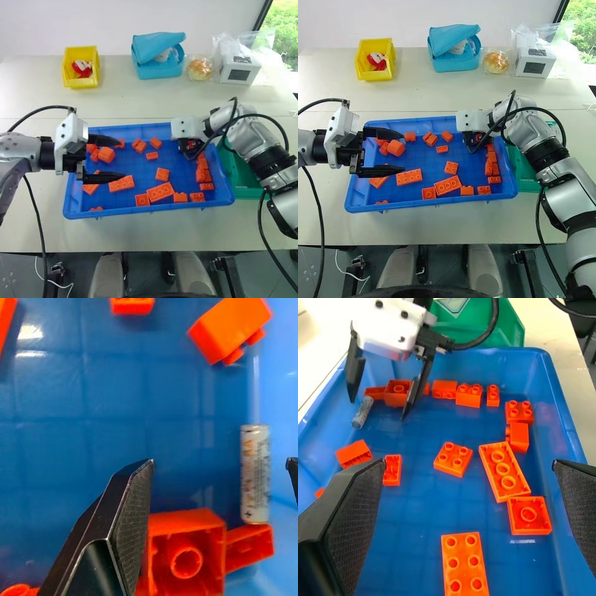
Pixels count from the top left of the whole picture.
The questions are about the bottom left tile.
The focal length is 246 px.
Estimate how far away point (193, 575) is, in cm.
10.5
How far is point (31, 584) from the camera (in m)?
0.102
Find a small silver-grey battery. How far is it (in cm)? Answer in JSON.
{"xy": [255, 473], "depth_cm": 11.7}
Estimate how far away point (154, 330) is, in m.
0.110
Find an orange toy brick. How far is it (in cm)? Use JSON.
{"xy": [187, 549], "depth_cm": 10.3}
